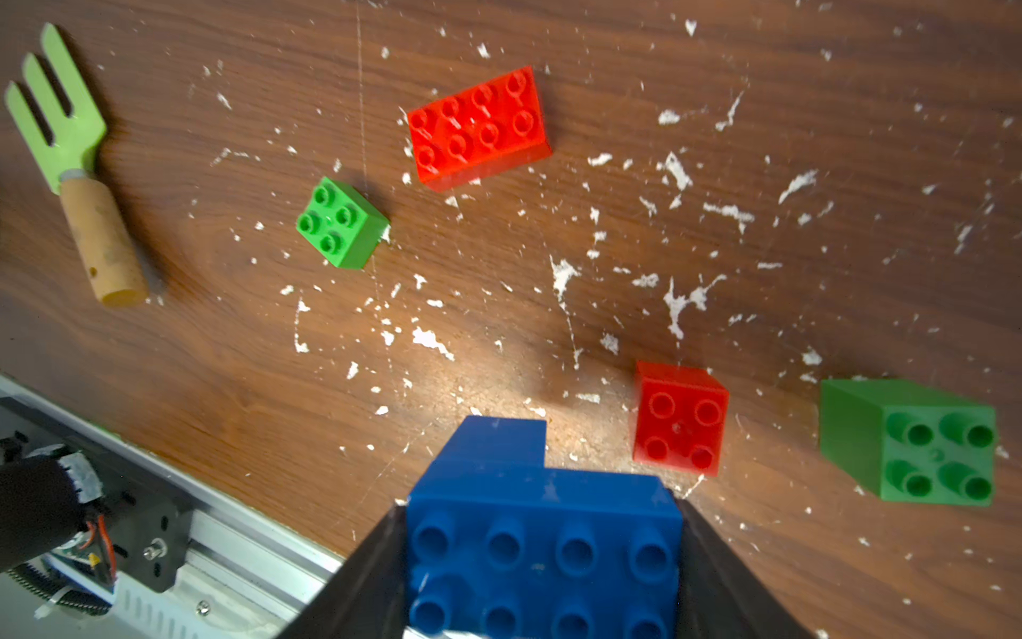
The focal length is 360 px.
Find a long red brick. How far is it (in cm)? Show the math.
Pixel: (477, 127)
Edge pixels: (413, 152), (542, 110)
Apparent size = √((542 − 413)² + (152 − 110)²) = 136 px
Physical size ≈ 6.2 cm
Distance = focal length × physical size ÷ apparent size = 360 × 6.2 ÷ 136 = 16.4 cm
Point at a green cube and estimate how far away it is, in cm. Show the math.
Pixel: (341, 223)
Edge pixels: (318, 250), (366, 199)
Apparent size = √((366 − 318)² + (250 − 199)²) = 70 px
Physical size ≈ 3.5 cm
Distance = focal length × physical size ÷ apparent size = 360 × 3.5 ÷ 70 = 18.0 cm
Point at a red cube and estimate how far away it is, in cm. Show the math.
Pixel: (680, 417)
Edge pixels: (637, 413), (725, 426)
Apparent size = √((725 − 637)² + (426 − 413)²) = 89 px
Physical size ≈ 3.2 cm
Distance = focal length × physical size ÷ apparent size = 360 × 3.2 ÷ 89 = 12.9 cm
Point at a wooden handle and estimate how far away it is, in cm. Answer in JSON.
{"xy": [104, 243], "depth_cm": 22.0}
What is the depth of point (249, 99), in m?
0.214
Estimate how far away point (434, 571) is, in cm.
7.8
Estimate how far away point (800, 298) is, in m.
0.157
